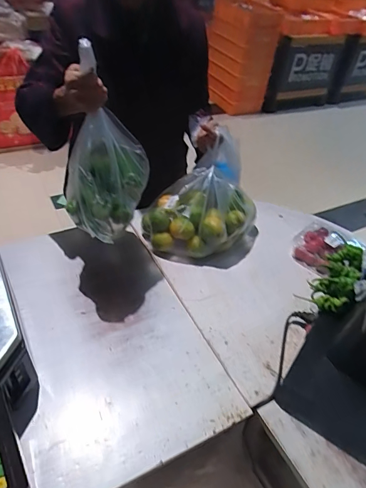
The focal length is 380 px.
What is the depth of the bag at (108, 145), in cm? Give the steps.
Endpoints: (90, 42), (75, 224)
True size ≈ 33.5 cm
Size in pixels = √((90 - 75)² + (224 - 42)²) = 183 px
Distance = focal length · true size / size in pixels = 380 · 33.5 / 183 = 69.6 cm
